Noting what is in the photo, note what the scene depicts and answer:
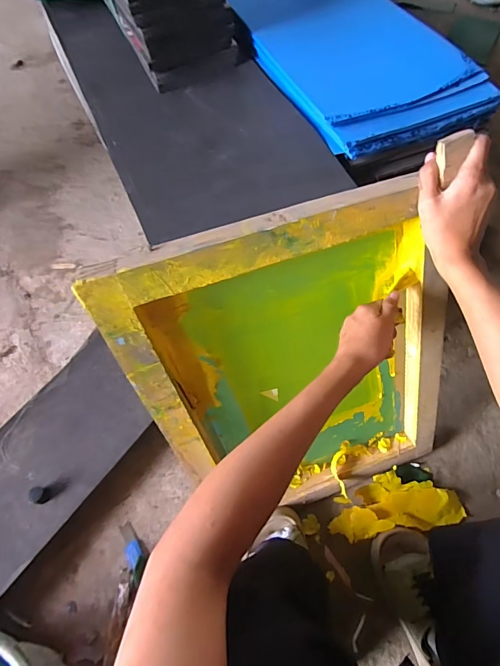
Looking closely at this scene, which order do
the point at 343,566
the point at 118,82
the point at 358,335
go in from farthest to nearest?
the point at 118,82 > the point at 343,566 > the point at 358,335

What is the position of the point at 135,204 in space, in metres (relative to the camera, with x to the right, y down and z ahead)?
(-0.167, -0.192, 0.642)

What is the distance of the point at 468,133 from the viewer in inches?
13.50

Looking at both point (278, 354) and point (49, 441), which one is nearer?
point (278, 354)

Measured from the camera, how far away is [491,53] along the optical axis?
1.191 meters

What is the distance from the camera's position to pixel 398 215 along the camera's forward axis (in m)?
0.384

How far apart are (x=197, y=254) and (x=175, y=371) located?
6.03 inches

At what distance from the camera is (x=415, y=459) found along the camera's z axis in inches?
25.32

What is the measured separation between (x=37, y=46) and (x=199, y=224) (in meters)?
1.280

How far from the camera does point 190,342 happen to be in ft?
1.492

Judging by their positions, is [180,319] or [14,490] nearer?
[180,319]

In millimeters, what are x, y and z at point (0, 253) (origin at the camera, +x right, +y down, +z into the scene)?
(-556, -176, 1006)

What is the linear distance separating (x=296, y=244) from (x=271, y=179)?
1.073 ft

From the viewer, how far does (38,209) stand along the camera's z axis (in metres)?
1.072

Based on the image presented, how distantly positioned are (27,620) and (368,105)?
923mm

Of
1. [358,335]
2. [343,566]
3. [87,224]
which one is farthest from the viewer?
[87,224]

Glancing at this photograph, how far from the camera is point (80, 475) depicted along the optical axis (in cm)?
69.1

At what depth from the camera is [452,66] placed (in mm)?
614

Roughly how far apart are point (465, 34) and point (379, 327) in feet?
4.772

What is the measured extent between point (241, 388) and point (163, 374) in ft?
0.399

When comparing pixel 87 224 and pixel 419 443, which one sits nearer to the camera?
pixel 419 443

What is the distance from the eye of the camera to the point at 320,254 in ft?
1.410

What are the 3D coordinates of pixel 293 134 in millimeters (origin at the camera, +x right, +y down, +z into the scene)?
(79, -333, 680)
